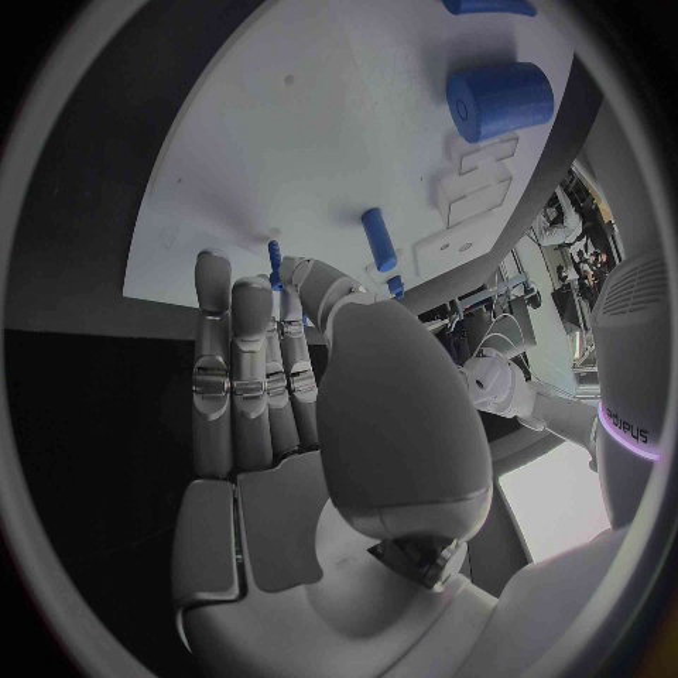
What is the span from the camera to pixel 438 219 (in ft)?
0.566

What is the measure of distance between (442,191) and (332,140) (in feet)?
0.334

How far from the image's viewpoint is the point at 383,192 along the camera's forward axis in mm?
124

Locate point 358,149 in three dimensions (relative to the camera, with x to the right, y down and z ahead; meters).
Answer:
(0.013, -0.086, 0.087)

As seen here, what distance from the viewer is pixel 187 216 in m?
0.079

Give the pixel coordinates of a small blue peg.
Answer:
[274, 262]

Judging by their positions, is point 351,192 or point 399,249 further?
point 399,249

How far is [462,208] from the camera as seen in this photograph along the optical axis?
129 mm

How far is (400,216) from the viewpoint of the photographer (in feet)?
0.511

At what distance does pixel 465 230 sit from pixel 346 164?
0.182m

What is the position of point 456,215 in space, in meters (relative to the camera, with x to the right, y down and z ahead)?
(0.110, -0.089, 0.137)

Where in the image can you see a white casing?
(633, 425)

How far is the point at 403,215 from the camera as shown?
0.154 m

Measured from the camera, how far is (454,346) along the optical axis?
203.5 cm

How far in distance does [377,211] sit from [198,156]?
117mm

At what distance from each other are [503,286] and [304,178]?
1621mm

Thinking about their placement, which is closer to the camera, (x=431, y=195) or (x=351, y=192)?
(x=351, y=192)

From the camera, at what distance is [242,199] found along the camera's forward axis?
0.086m

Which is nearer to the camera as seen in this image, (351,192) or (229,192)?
(229,192)
